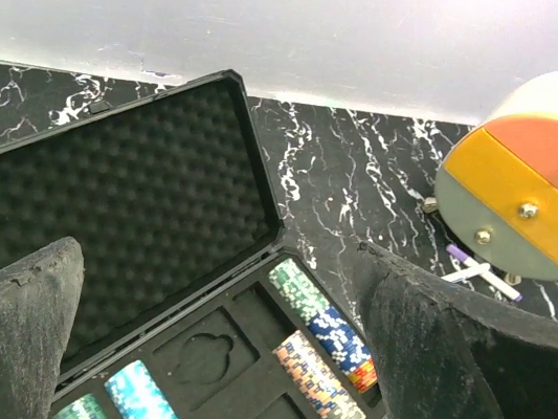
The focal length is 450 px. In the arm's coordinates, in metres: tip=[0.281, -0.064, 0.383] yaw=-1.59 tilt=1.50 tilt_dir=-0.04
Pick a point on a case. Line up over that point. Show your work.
Case: at (140, 180)
Going straight down, the gripper lands at: (122, 414)
Error right in the image: about -0.014 m (measured in the arm's xy plane; from this camera angle, the point appears right of the landing spot)
Error up in the image: about 0.206 m
Image right, in the arm's axes = (cos(yaw), sin(yaw)) = (cos(-1.59), sin(-1.59)) = (-0.019, -1.000)
Image up, in the arm's axes = (-sin(yaw), cos(yaw)) = (1.000, -0.019)
Move = error right * image right + error up * image up = -0.014 * (-0.019, -1.000) + 0.206 * (1.000, -0.019) = (0.206, 0.010) m
Target = tip + move = (0.281, -0.064) + (0.206, 0.010) = (0.487, -0.054) m
Length of the move = sqrt(0.206^2 + 0.010^2) = 0.206 m
Lined up already (within 0.02 m)? 0.206 >= 0.02, so no
